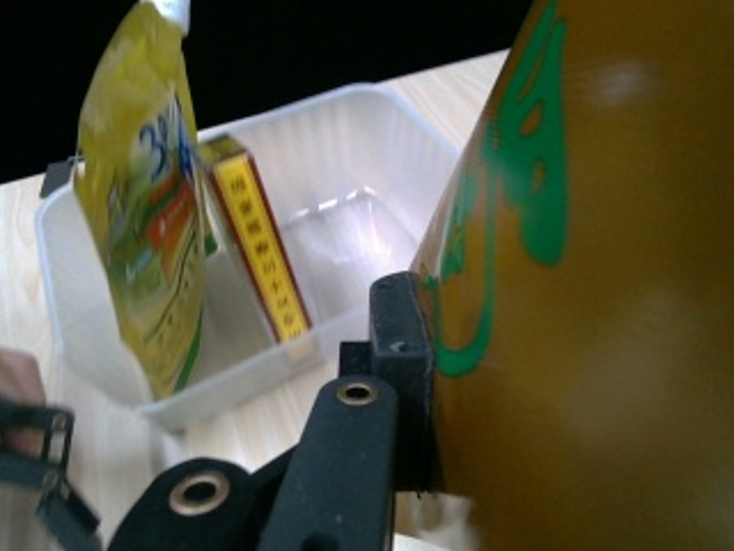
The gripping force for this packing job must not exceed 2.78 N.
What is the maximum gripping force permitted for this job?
The maximum permitted gripping force is 2.78 N.
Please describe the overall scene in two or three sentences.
A translucent plastic bin rests on a light wood-look surface against a dark background, holding a yellow pouch and a slim yellow-and-red box. In the foreground, black gripper parts are beside a large brownish item with printed markings. Part of another black mechanism and what appears to be a hand are visible at the left edge.
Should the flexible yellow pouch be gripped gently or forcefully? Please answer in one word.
Gently
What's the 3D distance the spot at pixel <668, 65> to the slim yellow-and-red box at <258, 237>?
9 inches
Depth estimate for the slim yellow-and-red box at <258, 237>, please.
10 inches
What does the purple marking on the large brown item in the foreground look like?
The marking is green, not purple.
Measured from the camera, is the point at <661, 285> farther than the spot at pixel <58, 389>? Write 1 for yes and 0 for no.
0
